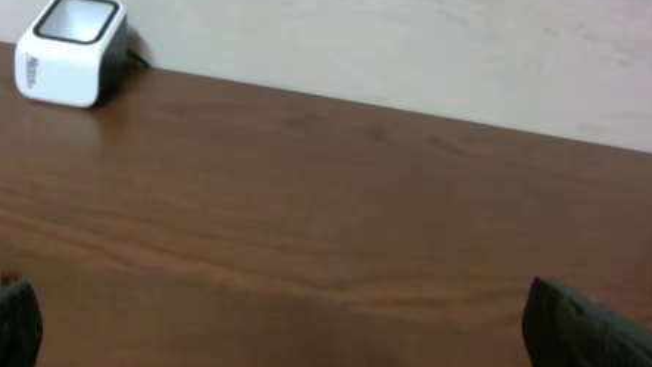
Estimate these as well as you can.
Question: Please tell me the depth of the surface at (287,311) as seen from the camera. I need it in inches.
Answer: Its depth is about 12.2 in.

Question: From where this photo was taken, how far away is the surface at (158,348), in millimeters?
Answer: Its depth is about 268 mm.

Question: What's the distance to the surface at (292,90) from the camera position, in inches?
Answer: It's 23.3 in away.

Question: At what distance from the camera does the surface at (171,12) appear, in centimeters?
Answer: Roughly 53.3 cm from the viewpoint.

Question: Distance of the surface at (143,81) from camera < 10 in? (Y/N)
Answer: N

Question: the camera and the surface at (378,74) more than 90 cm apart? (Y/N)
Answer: N

